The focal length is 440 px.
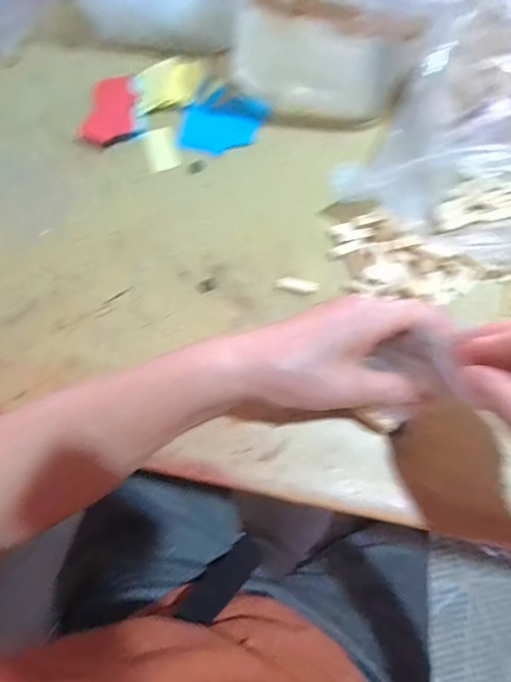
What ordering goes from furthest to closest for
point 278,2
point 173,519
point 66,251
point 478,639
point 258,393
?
point 478,639 → point 173,519 → point 66,251 → point 278,2 → point 258,393

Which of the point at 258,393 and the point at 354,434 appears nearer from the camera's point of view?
the point at 258,393

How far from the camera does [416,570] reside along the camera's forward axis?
23.05 inches

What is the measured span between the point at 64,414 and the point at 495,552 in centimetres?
103.9

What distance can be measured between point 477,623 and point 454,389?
946 millimetres

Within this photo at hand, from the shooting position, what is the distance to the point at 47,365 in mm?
339

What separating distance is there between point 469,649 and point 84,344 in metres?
1.02

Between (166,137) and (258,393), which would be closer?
(258,393)

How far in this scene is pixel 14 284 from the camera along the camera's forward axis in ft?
1.17

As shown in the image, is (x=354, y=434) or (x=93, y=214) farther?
(x=93, y=214)

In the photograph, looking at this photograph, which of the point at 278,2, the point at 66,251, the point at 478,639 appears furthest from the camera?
the point at 478,639

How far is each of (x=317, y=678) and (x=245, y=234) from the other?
357mm

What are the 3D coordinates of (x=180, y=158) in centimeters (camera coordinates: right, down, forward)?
(-6.8, -16.5, 39.8)

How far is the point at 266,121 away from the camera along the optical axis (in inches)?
16.38

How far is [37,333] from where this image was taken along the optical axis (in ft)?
1.13

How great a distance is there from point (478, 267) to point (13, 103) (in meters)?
0.44

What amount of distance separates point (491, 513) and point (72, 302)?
348mm

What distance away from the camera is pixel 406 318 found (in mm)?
254

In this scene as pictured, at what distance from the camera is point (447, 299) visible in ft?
1.14

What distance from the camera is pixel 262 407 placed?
324 mm

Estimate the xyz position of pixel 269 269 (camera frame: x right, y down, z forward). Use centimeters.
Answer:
(1.2, -5.9, 36.4)

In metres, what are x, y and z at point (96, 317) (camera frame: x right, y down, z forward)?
(-0.126, -0.019, 0.348)

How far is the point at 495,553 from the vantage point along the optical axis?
963mm
